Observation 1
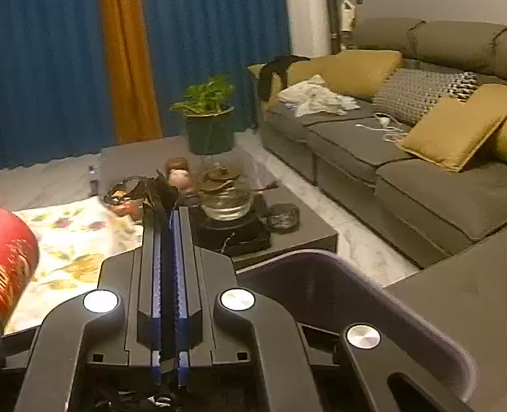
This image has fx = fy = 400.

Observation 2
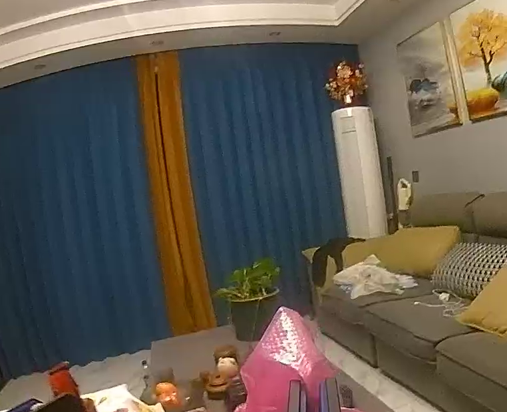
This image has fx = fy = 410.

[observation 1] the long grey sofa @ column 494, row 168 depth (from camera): 1.41 meters
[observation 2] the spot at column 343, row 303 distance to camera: 2.25 meters
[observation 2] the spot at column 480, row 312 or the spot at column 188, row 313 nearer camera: the spot at column 480, row 312
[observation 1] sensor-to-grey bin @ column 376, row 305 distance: 0.34 meters
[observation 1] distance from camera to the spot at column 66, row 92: 2.89 meters
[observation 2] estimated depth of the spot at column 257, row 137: 3.45 meters
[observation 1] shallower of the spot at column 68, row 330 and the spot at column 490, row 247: the spot at column 68, row 330
